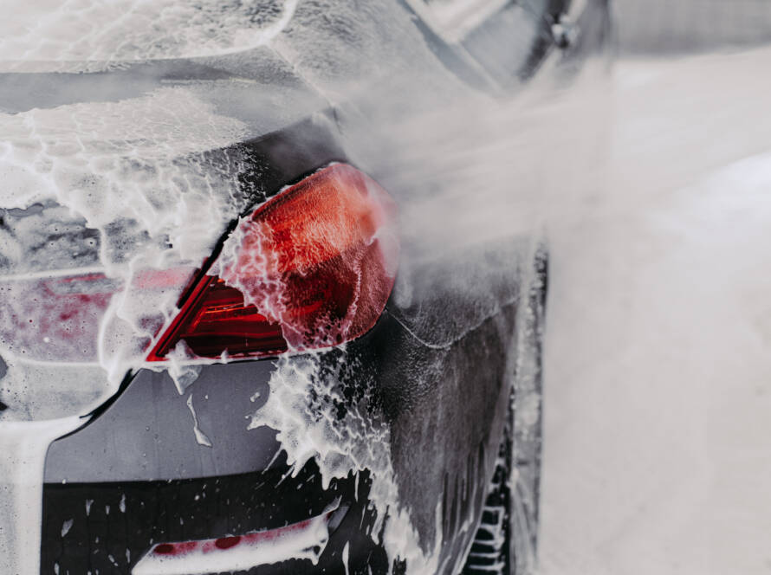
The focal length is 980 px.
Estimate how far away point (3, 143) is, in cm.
116.2
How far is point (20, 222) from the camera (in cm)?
111.5
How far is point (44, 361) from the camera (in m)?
1.12
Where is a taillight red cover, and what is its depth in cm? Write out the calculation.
Position in the image: (295, 273)
Edges: (150, 359), (394, 205)
Size in pixels = sqrt((394 - 150)^2 + (359 - 205)^2) = 289 px
Physical size: about 36.0 cm
Depth = focal length * physical size / size in pixels = 980 * 36.0 / 289 = 122.1 cm
